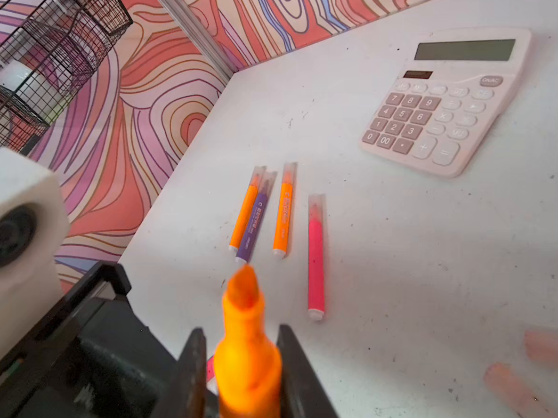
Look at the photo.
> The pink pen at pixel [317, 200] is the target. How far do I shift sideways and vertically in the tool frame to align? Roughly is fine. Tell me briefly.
It's 10 centimetres to the right and 12 centimetres down.
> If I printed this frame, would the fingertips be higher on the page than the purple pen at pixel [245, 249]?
No.
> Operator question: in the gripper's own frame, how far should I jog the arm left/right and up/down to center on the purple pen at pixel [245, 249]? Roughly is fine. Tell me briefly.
Go 2 centimetres to the right and 19 centimetres down.
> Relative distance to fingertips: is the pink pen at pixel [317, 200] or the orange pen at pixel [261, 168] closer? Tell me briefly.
Looks like the pink pen.
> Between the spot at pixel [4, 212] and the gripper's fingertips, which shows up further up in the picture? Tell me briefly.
In the picture, the spot at pixel [4, 212] appears further up.
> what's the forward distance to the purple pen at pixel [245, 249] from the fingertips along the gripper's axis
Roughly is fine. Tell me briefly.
The purple pen at pixel [245, 249]: 25 centimetres.
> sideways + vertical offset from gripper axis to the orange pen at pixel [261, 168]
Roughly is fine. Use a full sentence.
Move the gripper 5 centimetres to the right and 14 centimetres down.
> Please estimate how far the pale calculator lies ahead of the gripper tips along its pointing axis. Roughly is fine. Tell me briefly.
About 25 centimetres, forward only.
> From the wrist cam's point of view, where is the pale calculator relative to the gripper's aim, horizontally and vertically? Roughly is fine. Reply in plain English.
22 centimetres to the right and 0 centimetres up, then it's aligned.
